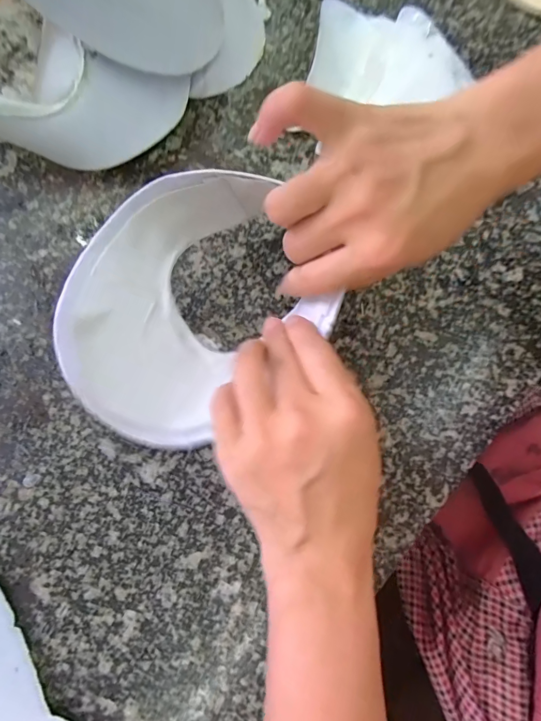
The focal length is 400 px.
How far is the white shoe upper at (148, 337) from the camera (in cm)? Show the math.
Edge pixels: (201, 169), (133, 441)
Real size ≈ 15.2 cm
Size in the image = sqrt((201 - 133)^2 + (441 - 169)^2) = 280 px
Distance = focal length * real size / size in the image = 400 * 15.2 / 280 = 21.7 cm
